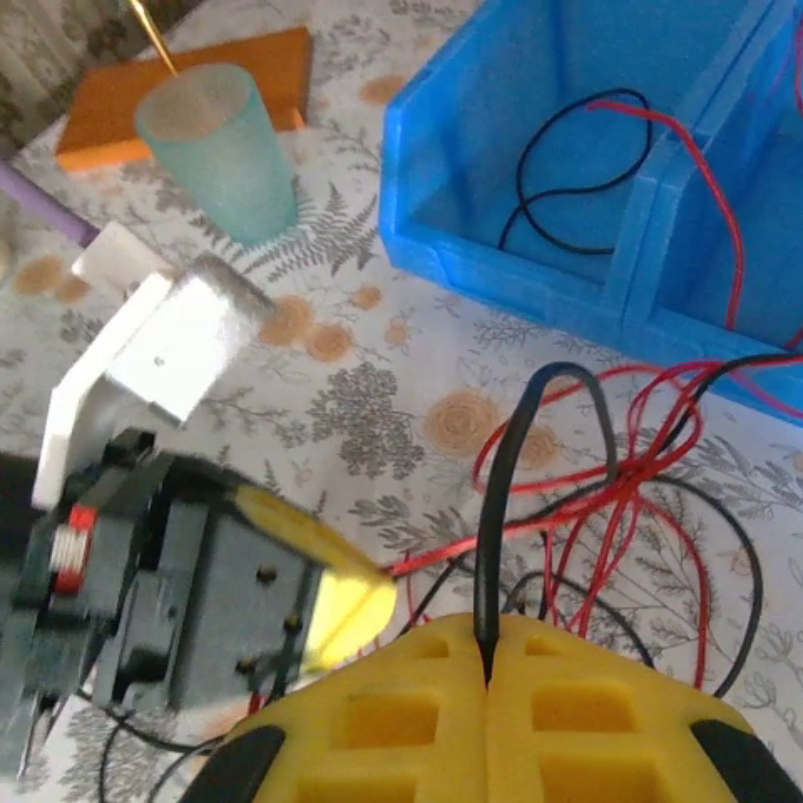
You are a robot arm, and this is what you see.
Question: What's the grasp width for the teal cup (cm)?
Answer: 6.8

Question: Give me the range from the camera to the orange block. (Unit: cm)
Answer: 53.9

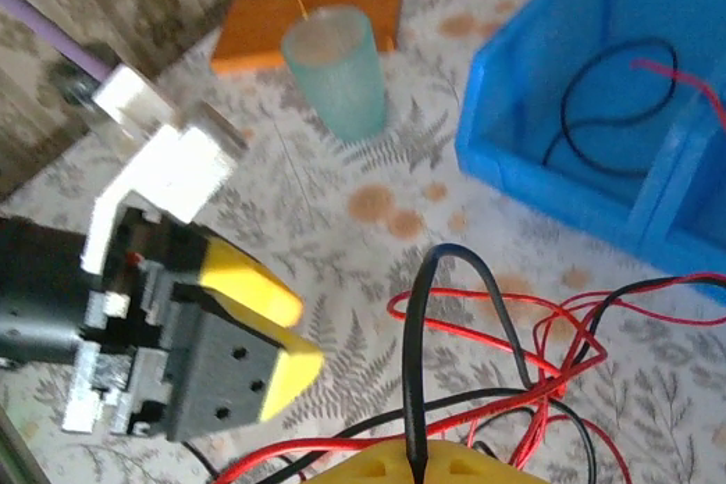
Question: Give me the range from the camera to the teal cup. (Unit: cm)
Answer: 43.0

